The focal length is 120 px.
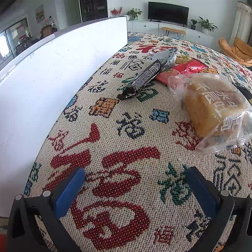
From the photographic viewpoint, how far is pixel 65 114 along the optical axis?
6.19 inches

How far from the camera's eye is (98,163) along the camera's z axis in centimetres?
11.4

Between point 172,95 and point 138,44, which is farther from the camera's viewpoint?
point 138,44

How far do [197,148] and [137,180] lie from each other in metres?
0.073

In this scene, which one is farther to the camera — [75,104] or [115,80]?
[115,80]

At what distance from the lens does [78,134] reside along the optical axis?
13.5cm

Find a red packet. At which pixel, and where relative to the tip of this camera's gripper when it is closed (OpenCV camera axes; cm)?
[185,71], offset (8.8, -13.7, 3.9)

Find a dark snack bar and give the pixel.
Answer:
[142, 77]

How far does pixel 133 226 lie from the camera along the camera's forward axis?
77 millimetres

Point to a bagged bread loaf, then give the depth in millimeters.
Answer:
(212, 109), 85 millimeters

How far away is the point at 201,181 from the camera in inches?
2.78

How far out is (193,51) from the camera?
0.992 feet

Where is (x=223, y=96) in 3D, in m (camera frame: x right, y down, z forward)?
(0.099, -0.033, 0.090)

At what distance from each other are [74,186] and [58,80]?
0.131 m

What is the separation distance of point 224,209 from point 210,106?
85 millimetres

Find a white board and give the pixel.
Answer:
[46, 77]

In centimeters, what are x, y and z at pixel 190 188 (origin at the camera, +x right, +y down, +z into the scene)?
(6.2, 6.0, 9.1)

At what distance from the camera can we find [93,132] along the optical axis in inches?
5.35

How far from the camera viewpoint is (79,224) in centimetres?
7.8

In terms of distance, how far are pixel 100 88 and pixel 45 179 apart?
6.03 inches

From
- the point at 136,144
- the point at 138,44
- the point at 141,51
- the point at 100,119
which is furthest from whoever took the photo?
the point at 138,44

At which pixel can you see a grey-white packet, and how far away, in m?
[167,56], 0.178 m
